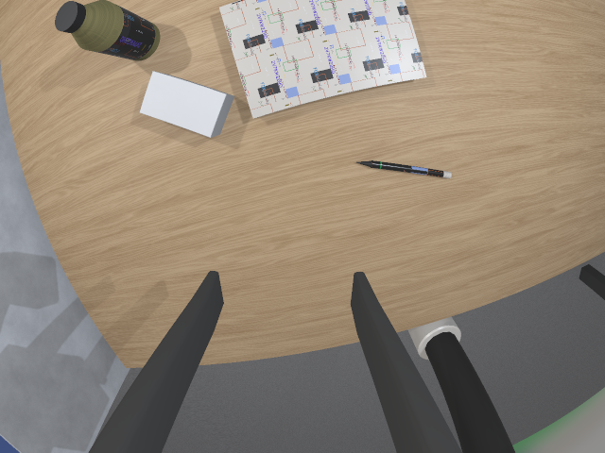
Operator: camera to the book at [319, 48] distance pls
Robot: 29.1 cm, roughly.
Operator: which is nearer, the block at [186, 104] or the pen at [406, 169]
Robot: The block, it seems.
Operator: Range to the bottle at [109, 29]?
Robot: The depth is 19.7 cm.
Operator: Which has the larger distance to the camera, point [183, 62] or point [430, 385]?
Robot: Point [430, 385], it's more distant.
